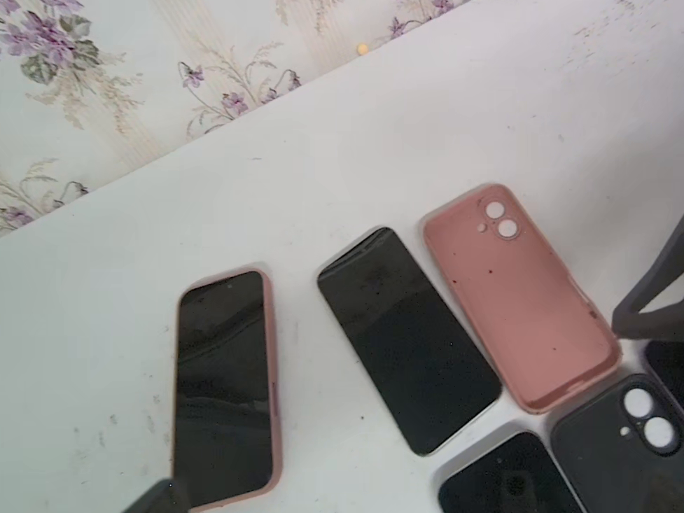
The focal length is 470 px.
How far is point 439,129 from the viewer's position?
400 mm

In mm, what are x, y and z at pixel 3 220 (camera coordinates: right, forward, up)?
(-325, 526, 35)

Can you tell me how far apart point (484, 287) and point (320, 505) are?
0.170m

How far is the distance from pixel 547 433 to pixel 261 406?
0.189 meters

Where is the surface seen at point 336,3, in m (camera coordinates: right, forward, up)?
(-0.002, 0.460, 0.233)

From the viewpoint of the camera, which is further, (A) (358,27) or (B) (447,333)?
(A) (358,27)

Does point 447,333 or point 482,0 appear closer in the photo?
point 447,333

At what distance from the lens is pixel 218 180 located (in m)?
0.457

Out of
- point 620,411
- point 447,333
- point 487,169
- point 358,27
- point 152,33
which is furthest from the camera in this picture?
point 358,27

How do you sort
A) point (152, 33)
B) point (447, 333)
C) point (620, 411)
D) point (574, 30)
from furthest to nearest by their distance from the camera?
point (152, 33) > point (574, 30) > point (447, 333) > point (620, 411)

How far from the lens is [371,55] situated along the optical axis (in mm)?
466

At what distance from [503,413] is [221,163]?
32.6 centimetres

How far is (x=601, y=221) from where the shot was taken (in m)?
0.316

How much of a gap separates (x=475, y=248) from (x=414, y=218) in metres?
0.057

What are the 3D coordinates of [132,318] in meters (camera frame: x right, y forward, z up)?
(-0.165, 0.421, -0.046)

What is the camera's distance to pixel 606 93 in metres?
0.358

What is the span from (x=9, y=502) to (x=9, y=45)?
0.329m

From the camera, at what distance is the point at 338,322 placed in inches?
13.66

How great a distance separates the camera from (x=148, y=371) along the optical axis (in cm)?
39.4

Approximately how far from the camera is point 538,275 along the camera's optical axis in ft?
1.037

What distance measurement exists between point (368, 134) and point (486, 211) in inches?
5.27

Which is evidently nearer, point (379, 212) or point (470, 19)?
point (379, 212)

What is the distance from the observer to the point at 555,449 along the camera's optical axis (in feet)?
0.871
